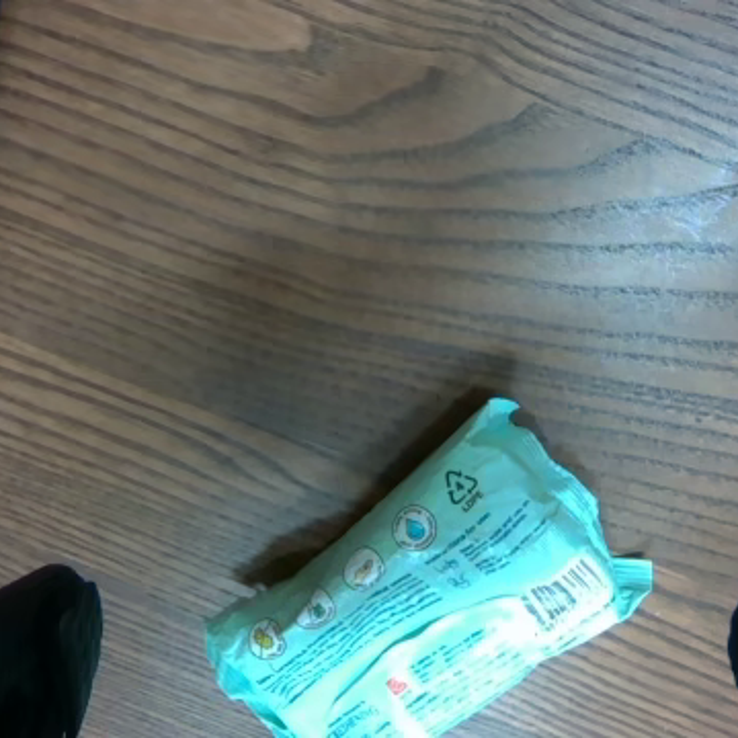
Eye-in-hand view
**Question:** Depth reading at the barcode label at pixel column 575, row 595?
[A] 0.197m
[B] 0.409m
[C] 0.094m
**Answer:** A

**Question:** Depth reading at the green packet at pixel column 470, row 581?
[A] 0.089m
[B] 0.193m
**Answer:** B

**Question:** Is the green packet at pixel column 470, row 581 sitting left or right of the fingertips?
[A] right
[B] left
**Answer:** A

